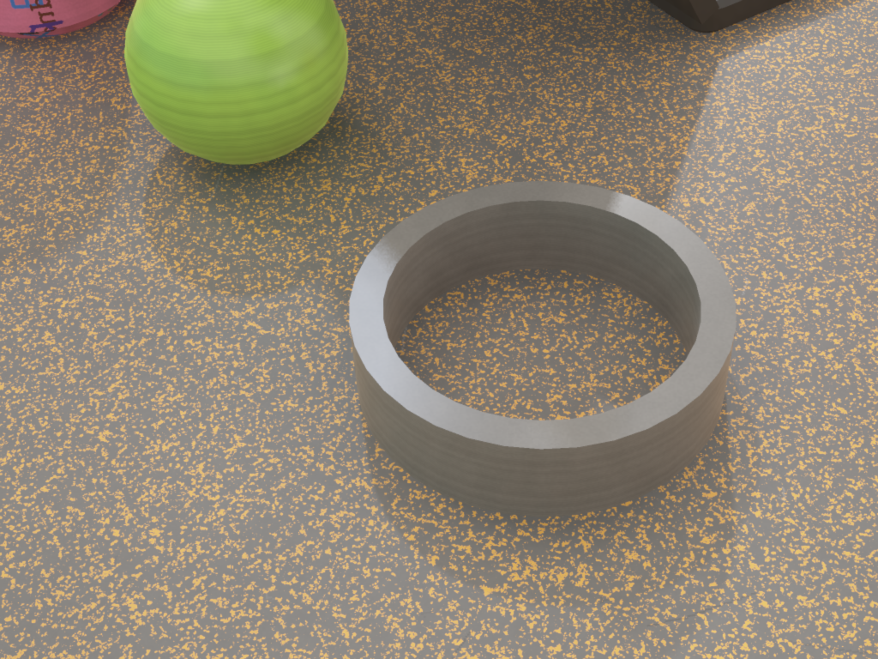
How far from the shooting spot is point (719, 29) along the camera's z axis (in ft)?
1.435

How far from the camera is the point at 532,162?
39.3cm

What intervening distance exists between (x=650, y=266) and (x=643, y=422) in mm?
65

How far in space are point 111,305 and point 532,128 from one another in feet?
0.457

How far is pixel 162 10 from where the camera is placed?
36.0 centimetres

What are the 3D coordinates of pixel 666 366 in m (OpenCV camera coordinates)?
(0.057, 0.009, 0.331)

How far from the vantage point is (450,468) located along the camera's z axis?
0.972 feet

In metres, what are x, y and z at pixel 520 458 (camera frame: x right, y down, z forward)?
(0.018, 0.028, 0.286)

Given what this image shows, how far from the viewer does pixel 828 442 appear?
1.023 feet

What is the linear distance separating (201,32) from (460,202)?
0.278 feet

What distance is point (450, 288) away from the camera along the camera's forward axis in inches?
13.96

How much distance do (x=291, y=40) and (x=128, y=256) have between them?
76mm

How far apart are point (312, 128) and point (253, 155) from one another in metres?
0.019

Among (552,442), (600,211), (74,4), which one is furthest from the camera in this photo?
(74,4)

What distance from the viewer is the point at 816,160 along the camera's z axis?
0.388m

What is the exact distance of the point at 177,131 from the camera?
37.1 centimetres

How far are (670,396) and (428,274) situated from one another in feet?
0.266

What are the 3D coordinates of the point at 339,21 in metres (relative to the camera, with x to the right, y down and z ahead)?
(-0.029, -0.089, 0.379)

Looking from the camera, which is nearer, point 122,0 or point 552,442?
point 552,442

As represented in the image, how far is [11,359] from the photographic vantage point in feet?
1.122

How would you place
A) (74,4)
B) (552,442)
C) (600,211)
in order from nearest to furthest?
1. (552,442)
2. (600,211)
3. (74,4)

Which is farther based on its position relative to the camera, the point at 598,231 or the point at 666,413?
the point at 598,231
